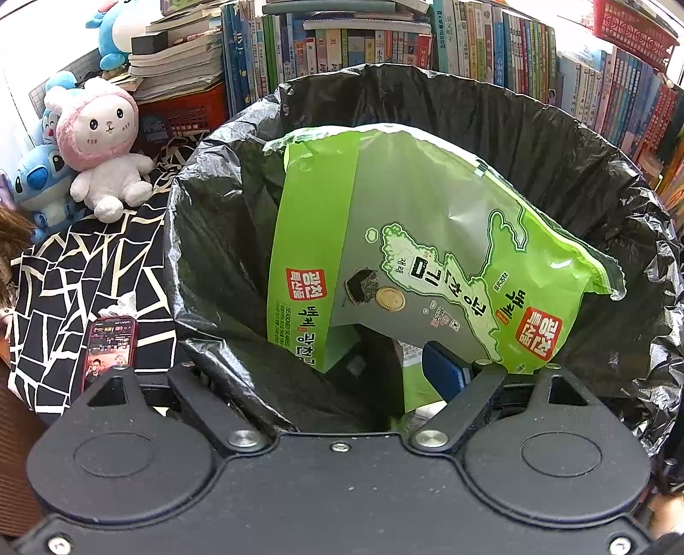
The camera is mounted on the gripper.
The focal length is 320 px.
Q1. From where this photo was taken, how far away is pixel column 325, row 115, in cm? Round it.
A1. It's 23 centimeters away.

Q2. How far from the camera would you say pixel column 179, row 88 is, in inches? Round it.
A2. 18 inches or so.

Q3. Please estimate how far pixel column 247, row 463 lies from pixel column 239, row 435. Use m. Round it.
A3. roughly 0.01 meters

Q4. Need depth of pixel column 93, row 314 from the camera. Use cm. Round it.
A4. Roughly 35 centimeters.

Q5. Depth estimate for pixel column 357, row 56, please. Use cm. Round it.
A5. Estimated at 45 centimeters.

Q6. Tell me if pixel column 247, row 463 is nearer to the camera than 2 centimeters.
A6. no

